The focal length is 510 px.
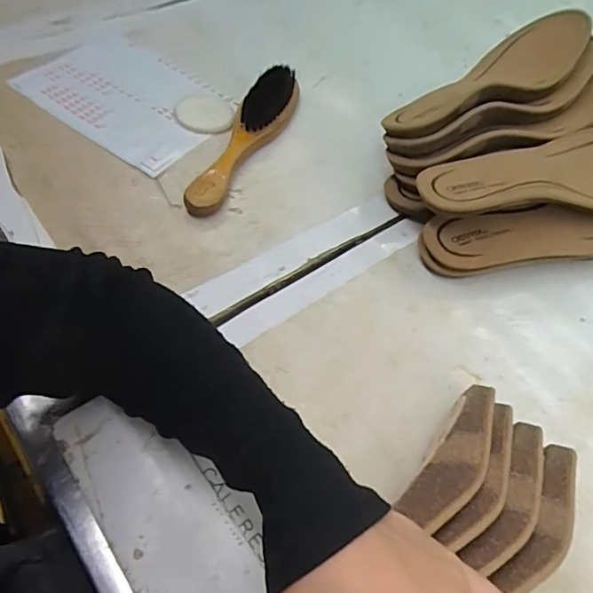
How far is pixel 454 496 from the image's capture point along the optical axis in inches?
10.96

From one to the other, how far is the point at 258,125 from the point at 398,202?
162 mm

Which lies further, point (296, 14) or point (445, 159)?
point (296, 14)

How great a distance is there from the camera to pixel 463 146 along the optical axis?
46.8 cm

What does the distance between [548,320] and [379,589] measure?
0.307 m

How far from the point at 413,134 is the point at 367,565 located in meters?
0.367

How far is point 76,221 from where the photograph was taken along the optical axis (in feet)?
1.489

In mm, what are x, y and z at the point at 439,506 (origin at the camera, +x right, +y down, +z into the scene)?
(78, 114, 276)

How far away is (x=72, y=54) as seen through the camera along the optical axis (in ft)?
1.837

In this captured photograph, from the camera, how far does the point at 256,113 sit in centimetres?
51.9

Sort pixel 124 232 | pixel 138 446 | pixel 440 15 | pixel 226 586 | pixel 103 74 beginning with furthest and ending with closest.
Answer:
1. pixel 440 15
2. pixel 103 74
3. pixel 124 232
4. pixel 138 446
5. pixel 226 586

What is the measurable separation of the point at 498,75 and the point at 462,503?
0.428 meters

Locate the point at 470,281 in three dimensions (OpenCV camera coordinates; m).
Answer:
(0.154, -0.013, 0.452)

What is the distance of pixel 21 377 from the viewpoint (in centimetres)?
29.9

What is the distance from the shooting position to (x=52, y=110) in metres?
0.532

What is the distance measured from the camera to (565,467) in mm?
307

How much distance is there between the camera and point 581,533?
1.128 feet

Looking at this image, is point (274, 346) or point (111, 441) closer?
point (111, 441)

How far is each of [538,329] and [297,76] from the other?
370 mm

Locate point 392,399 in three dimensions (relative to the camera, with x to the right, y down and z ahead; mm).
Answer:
(72, 77, 384)

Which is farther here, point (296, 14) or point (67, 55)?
point (296, 14)

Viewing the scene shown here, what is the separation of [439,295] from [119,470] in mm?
290

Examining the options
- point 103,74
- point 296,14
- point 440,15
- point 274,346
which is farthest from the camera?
point 440,15
